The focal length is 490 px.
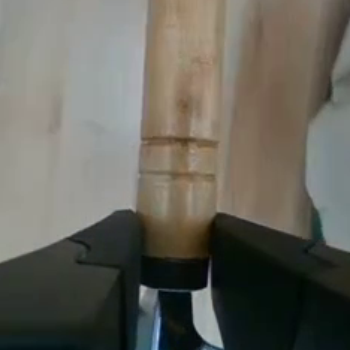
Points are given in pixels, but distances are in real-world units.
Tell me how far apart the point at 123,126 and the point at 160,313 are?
15.4 cm

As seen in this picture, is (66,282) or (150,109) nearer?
(66,282)

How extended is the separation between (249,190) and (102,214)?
0.08 m

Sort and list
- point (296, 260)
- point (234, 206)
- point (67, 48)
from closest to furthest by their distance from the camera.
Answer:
point (296, 260) < point (67, 48) < point (234, 206)

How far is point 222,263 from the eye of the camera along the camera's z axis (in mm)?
90

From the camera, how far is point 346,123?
0.20 metres

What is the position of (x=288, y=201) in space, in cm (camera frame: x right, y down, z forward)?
(6.0, 1.4, 27.2)

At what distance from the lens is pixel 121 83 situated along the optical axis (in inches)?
9.32

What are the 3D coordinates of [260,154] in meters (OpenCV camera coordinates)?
(0.045, -0.011, 0.264)

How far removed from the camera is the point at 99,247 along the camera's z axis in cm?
7.0

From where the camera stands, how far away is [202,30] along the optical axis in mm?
98

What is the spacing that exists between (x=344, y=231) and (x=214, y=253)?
0.15m

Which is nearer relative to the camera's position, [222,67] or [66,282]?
[66,282]

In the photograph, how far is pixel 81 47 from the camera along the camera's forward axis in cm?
22.9

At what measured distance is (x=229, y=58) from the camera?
25.2 centimetres

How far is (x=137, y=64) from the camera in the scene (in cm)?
23.8

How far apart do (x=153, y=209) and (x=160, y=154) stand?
1.1cm

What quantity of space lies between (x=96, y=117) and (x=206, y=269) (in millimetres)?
151

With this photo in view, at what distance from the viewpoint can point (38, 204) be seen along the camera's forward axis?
0.23 metres

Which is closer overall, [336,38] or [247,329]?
[247,329]

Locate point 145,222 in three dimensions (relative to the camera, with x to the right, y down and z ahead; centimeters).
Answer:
(-0.6, 0.9, 9.8)

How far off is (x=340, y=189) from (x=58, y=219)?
12.9 centimetres

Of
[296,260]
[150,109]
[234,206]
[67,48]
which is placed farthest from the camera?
[234,206]
